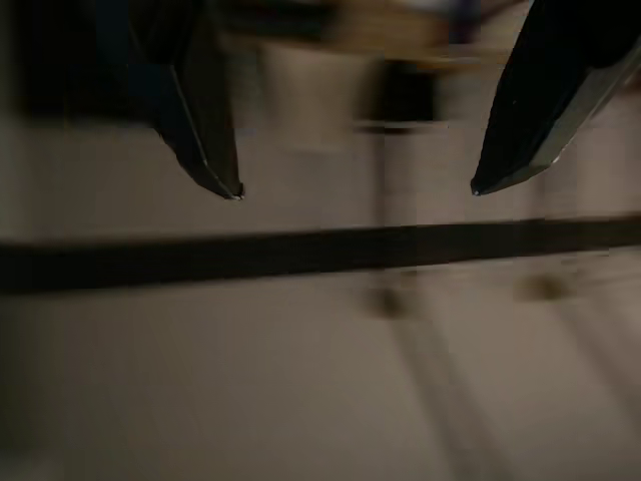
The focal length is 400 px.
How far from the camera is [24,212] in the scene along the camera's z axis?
79.3cm

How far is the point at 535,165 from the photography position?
8.4cm

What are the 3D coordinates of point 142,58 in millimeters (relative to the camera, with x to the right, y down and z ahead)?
(-29, -30, 63)

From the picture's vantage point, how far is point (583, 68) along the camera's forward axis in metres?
0.065

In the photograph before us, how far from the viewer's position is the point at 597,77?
0.065 m

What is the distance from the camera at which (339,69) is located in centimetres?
83.9

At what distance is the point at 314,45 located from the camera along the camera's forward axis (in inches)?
32.25

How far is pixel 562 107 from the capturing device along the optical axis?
0.231 ft

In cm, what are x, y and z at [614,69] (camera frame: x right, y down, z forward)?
(4.8, -2.9, 6.3)

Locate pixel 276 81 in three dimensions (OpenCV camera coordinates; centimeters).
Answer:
(-9.1, -34.5, 82.4)

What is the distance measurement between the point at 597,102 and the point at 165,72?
7.4 centimetres

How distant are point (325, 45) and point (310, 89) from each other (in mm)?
91

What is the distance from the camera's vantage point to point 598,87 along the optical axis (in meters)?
0.066

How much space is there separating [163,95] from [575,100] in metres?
0.072

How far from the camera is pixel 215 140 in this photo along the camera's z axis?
84 mm
